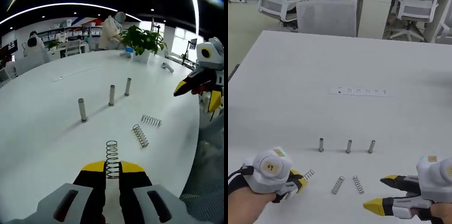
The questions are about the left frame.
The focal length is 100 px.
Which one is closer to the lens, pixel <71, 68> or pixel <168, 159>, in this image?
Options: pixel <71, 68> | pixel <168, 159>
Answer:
pixel <168, 159>
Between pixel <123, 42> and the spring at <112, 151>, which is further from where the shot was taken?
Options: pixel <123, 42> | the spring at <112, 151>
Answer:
pixel <123, 42>
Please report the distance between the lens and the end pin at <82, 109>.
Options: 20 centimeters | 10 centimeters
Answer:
20 centimeters
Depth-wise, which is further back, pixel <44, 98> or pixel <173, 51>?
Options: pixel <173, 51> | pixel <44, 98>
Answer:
pixel <173, 51>
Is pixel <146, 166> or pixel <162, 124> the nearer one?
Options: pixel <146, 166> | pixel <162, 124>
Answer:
pixel <146, 166>
